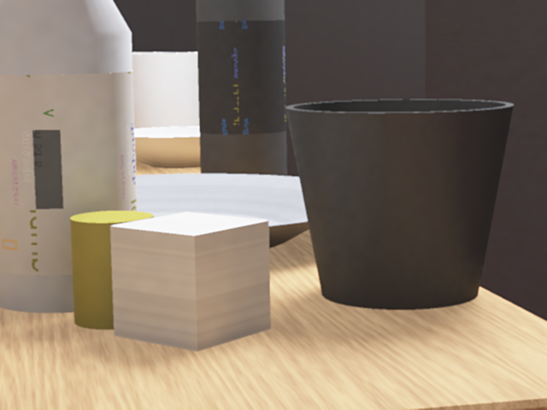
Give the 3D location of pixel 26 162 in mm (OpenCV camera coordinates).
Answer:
(-95, -16, 491)

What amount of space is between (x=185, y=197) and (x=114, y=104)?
26.3cm

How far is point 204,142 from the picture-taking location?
2.838 feet

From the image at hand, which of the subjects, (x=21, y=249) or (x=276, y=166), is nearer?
(x=21, y=249)

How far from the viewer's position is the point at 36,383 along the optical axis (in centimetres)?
39.7

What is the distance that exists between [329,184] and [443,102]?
87mm

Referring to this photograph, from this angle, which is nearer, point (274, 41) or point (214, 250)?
point (214, 250)

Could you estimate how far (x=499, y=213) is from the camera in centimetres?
142.5

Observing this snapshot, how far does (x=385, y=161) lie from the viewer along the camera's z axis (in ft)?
1.558

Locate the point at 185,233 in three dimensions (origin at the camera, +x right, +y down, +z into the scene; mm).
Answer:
(-30, 10, 432)

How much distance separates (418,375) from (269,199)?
348 millimetres

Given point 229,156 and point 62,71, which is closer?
point 62,71

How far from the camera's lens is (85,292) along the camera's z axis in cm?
46.9

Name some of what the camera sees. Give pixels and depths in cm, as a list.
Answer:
- cup (400, 196): 47.8 cm

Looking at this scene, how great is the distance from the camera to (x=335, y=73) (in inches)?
148.75

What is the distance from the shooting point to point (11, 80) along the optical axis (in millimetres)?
489

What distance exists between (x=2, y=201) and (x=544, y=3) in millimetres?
892

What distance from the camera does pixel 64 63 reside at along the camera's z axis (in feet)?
1.594
